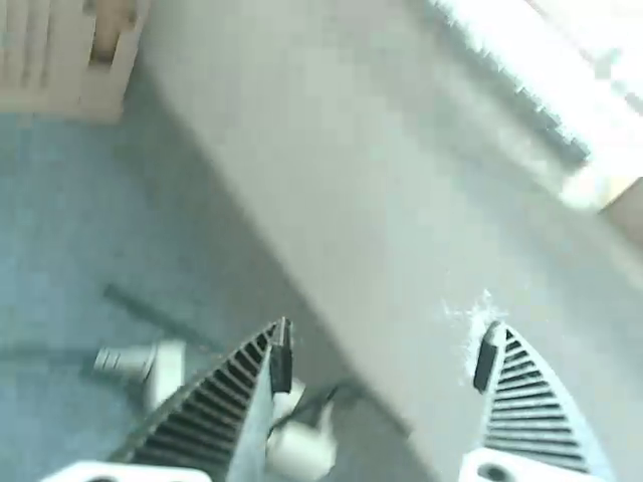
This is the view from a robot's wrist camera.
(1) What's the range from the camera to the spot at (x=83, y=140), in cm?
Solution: 45.0 cm.
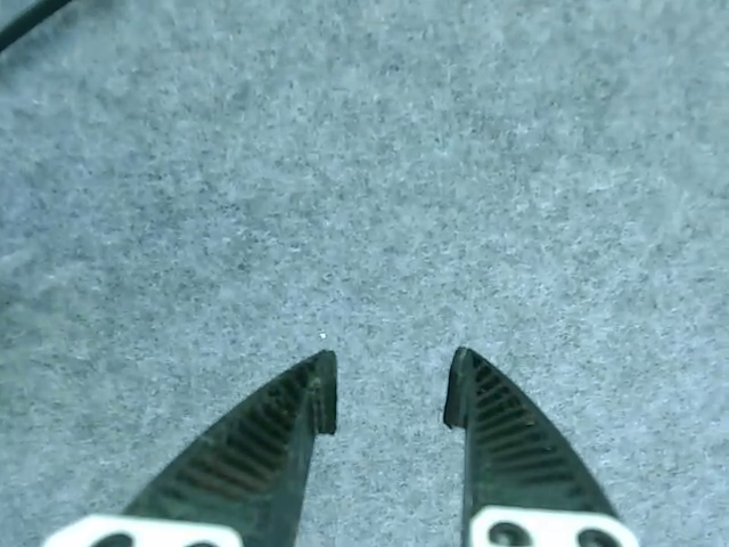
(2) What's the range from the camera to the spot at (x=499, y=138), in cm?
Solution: 18.4 cm.
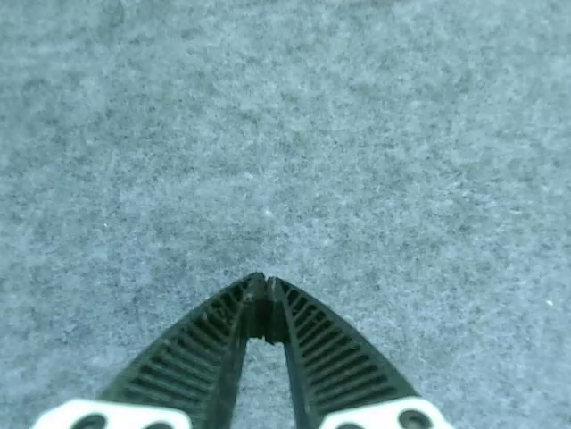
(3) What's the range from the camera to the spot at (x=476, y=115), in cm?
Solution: 15.2 cm.
